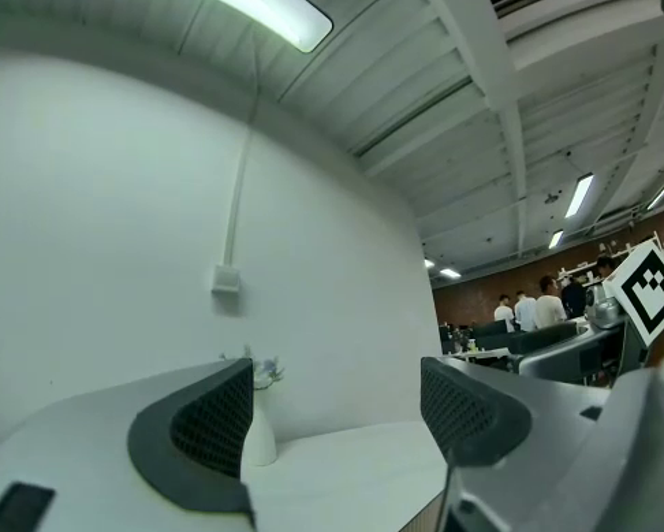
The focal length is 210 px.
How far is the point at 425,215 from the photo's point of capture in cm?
277.1

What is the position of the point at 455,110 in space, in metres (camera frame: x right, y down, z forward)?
(0.892, -1.130, 1.132)

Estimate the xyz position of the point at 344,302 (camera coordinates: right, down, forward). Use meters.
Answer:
(0.070, 0.200, 1.099)

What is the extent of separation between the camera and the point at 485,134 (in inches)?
56.50

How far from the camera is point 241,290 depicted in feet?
2.40

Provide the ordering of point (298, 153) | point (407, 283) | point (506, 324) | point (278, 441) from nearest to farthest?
point (278, 441) < point (298, 153) < point (407, 283) < point (506, 324)

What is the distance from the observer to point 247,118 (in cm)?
97.0

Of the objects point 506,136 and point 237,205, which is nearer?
point 237,205

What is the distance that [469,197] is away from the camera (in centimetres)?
233.8

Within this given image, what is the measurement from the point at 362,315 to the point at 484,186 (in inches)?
93.18

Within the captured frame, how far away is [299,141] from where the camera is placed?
122.7 centimetres

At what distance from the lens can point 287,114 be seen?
48.15 inches

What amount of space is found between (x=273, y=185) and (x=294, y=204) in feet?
0.47

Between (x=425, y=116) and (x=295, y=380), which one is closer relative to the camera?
(x=295, y=380)

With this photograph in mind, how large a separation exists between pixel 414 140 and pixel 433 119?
0.23 metres

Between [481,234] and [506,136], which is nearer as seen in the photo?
[506,136]

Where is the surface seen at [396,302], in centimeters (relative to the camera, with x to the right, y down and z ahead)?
(48.2, 27.7, 147.9)

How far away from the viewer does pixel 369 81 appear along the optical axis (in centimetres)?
108.1

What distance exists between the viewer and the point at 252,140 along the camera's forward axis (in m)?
0.95

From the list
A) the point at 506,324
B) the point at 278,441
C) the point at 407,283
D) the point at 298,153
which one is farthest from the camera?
the point at 506,324

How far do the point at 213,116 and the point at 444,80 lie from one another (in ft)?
4.90

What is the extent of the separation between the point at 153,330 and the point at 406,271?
1728mm

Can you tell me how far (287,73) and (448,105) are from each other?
1.16 metres
